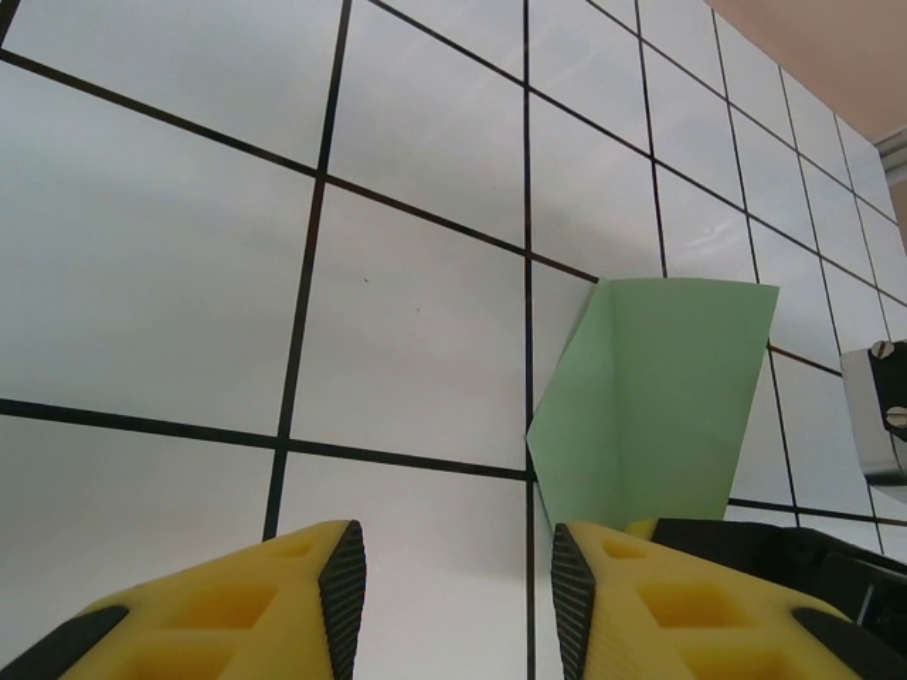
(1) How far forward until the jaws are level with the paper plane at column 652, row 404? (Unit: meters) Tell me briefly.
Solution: Around 0.151 meters to go.
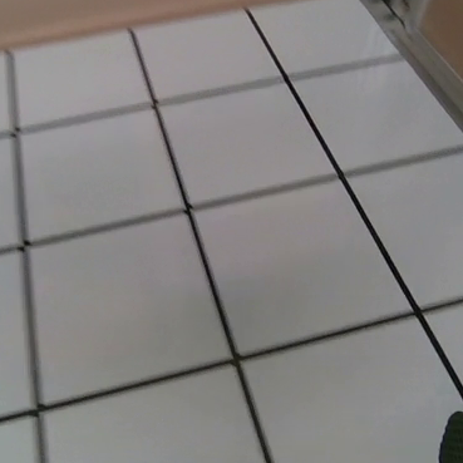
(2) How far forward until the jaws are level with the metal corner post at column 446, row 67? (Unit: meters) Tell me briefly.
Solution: Around 0.337 meters to go.
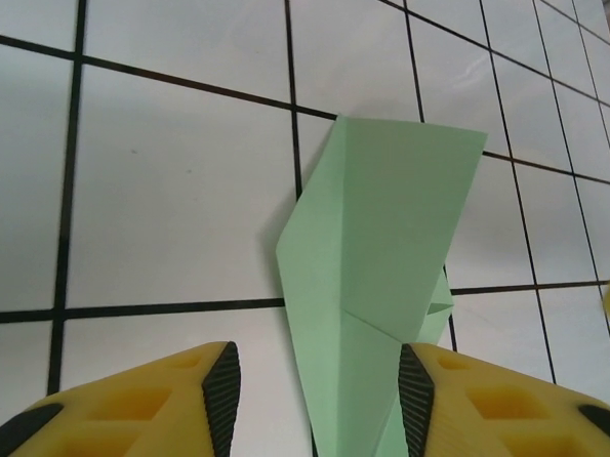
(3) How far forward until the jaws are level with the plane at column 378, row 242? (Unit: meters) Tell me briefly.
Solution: Around 0.109 meters to go.
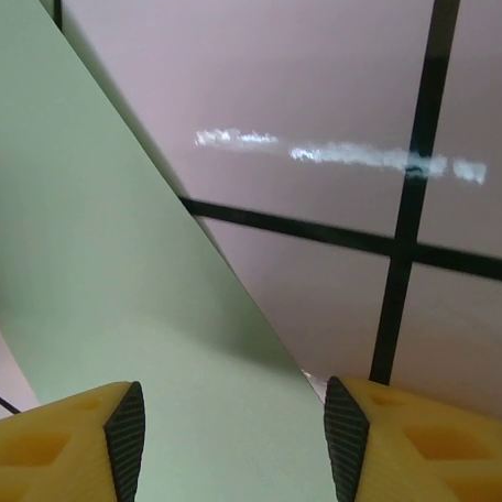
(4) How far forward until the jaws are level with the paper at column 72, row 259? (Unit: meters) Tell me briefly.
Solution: Around 0.052 meters to go.
